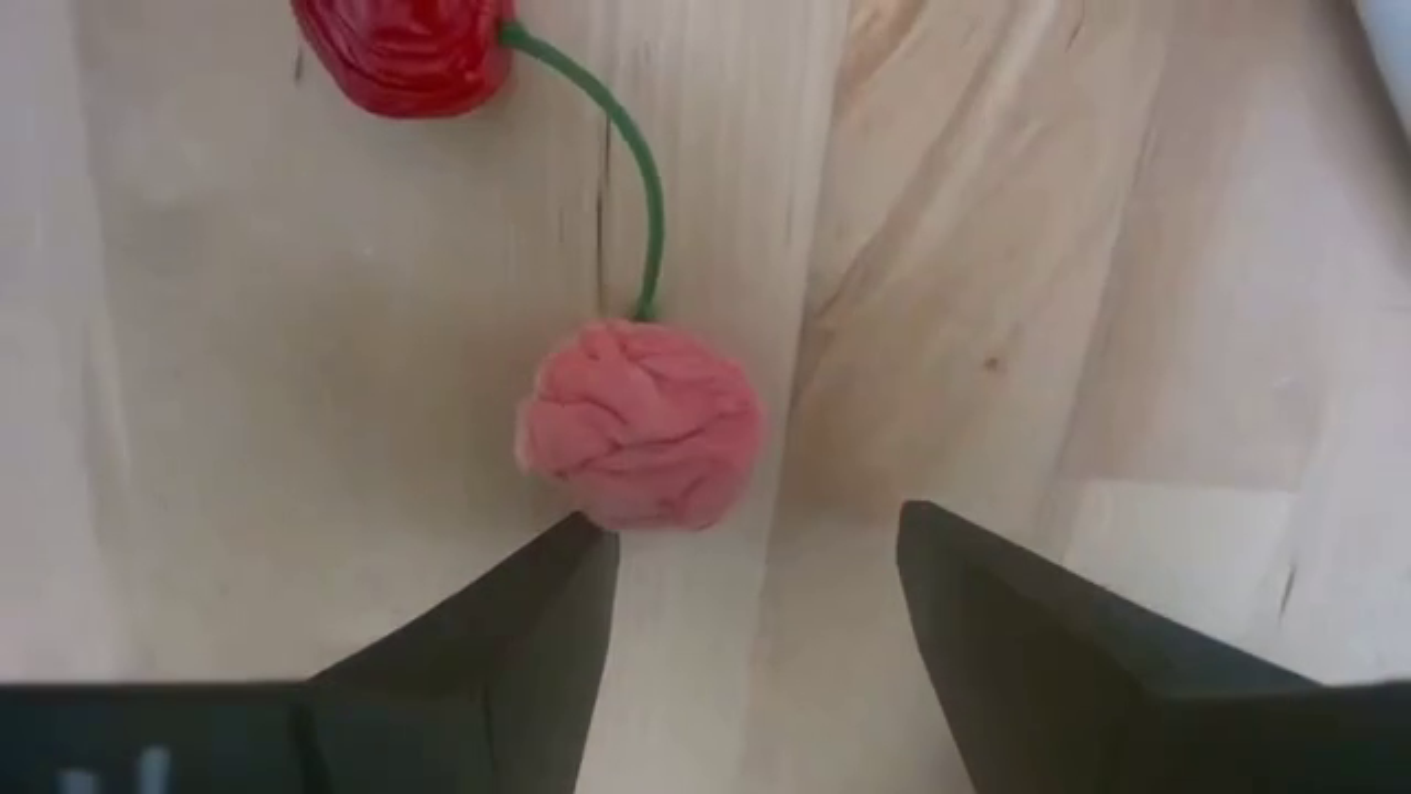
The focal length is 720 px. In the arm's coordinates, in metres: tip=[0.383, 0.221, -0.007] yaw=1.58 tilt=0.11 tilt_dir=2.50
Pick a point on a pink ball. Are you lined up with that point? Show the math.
Pink ball: pixel (640, 411)
Where the gripper would land: (767, 516)
Gap right in the image: about -0.019 m
Gap up in the image: about 0.021 m
Image right, in the arm's axes = (cos(yaw), sin(yaw)) = (cos(1.58), sin(1.58)) = (-0.009, 1.000)
Image up, in the arm's axes = (-sin(yaw), cos(yaw)) = (-1.000, -0.009)
Move = gap right * image right + gap up * image up = -0.019 * (-0.009, 1.000) + 0.021 * (-1.000, -0.009) = (-0.021, -0.019) m
New position = tip + move = (0.383, 0.221) + (-0.021, -0.019) = (0.362, 0.202) m
Distance to move = sqrt((-0.021)^2 + (-0.019)^2) = 0.028 m
Lined up (within 0.02 m)? 0.028 >= 0.02, so no
